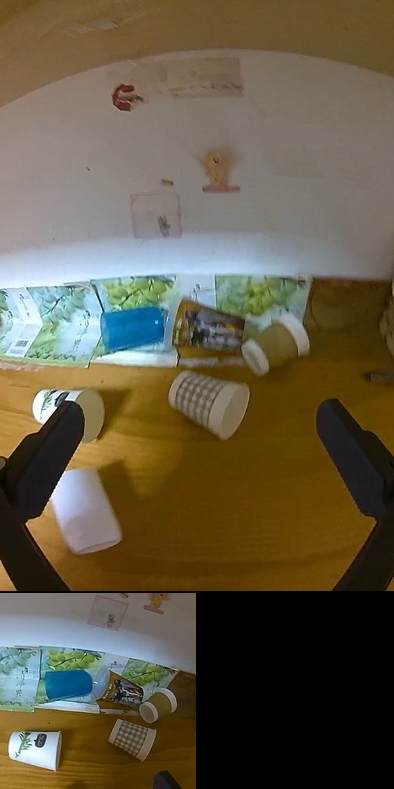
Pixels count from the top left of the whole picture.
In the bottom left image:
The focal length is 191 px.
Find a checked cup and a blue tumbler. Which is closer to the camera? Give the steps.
Checked cup: at (132, 739), depth ≈ 34.8 cm
Blue tumbler: at (69, 685), depth ≈ 42.8 cm
Compare the depths: 34.8 < 42.8
Closer: checked cup
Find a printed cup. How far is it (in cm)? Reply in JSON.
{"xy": [125, 691], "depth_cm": 41.9}
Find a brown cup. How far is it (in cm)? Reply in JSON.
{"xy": [159, 704], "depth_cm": 42.0}
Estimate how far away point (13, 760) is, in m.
0.343
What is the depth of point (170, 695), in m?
0.427
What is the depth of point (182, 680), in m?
0.481
